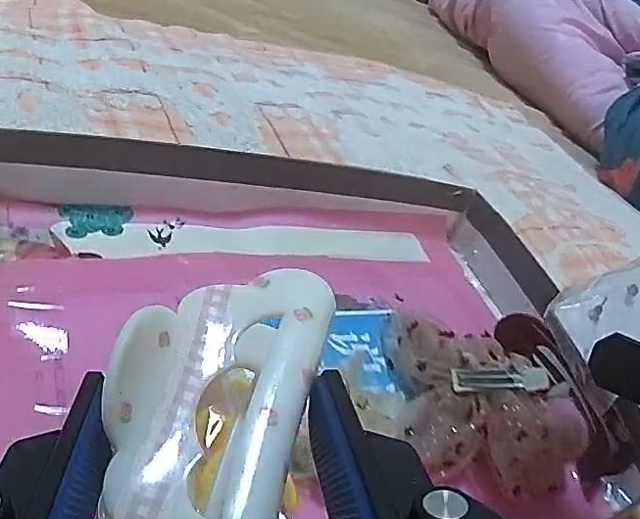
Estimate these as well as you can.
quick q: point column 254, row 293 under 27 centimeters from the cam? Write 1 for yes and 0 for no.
1
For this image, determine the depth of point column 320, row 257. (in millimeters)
329 millimeters
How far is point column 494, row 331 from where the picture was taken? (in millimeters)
328 millimeters
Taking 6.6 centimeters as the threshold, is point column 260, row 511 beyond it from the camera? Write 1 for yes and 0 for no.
1
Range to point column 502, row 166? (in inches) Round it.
23 inches
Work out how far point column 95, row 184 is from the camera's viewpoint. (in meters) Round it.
0.28 meters
